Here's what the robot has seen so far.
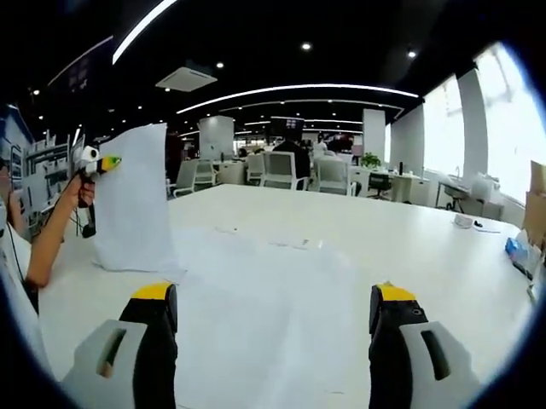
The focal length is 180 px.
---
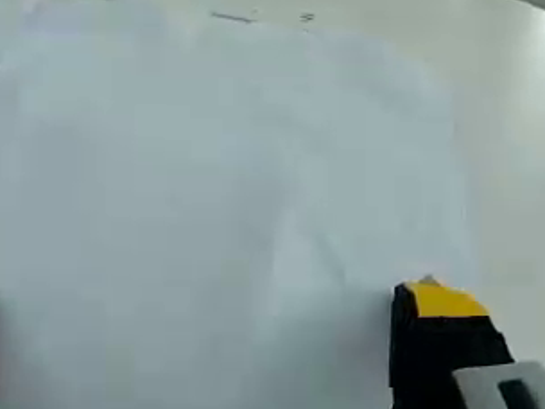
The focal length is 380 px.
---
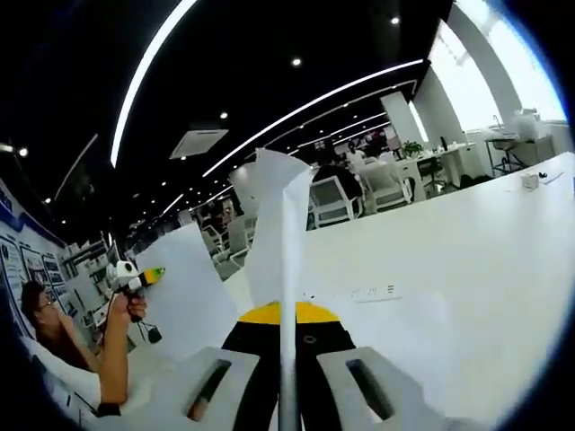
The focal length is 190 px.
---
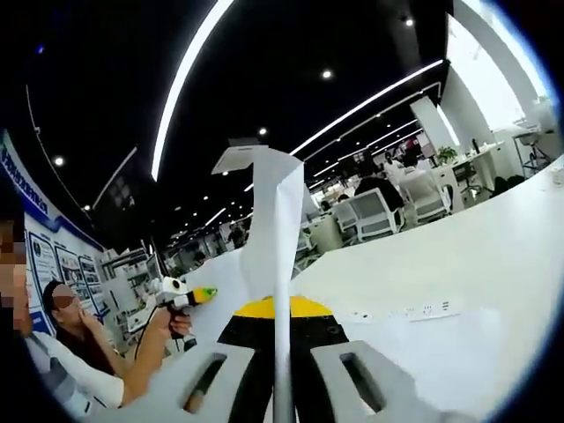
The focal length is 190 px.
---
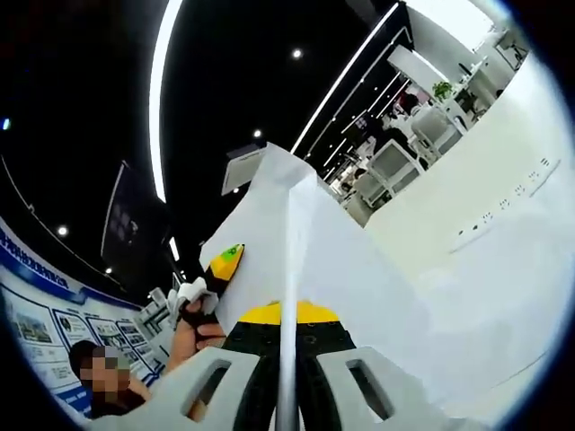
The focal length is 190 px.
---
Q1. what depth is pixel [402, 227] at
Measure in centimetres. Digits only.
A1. 49.6

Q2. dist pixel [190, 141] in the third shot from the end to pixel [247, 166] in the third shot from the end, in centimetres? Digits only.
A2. 298.2

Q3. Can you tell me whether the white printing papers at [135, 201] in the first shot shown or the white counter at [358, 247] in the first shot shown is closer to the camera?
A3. white printing papers

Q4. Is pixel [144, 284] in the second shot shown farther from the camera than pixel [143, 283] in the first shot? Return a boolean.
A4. false

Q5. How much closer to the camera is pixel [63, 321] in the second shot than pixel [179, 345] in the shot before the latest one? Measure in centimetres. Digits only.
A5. 40.4

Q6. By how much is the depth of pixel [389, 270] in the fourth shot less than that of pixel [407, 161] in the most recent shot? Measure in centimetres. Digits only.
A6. 114.2

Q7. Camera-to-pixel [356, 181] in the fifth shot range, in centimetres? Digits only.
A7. 328.5

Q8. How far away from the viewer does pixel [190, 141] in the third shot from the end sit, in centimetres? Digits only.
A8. 284.0

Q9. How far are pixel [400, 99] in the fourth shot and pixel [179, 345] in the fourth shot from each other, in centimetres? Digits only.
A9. 603.8

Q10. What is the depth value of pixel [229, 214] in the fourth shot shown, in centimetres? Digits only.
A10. 520.6

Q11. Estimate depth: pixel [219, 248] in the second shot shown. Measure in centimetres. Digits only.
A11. 13.7

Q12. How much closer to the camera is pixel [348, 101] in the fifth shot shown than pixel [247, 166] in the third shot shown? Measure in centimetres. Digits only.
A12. 120.2

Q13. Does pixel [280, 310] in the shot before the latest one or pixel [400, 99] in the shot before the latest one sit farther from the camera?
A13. pixel [400, 99] in the shot before the latest one

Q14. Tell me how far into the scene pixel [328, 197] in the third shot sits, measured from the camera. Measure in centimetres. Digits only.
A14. 211.9

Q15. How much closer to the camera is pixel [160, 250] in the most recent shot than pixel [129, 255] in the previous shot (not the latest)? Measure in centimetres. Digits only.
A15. 304.5

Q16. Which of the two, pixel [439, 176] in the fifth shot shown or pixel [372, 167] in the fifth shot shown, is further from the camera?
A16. pixel [372, 167] in the fifth shot shown

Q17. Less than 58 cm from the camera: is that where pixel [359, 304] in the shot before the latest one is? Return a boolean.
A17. true

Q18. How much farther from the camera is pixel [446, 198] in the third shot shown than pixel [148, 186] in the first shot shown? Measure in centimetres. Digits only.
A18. 34.5

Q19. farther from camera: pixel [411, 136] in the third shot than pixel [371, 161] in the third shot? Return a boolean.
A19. true

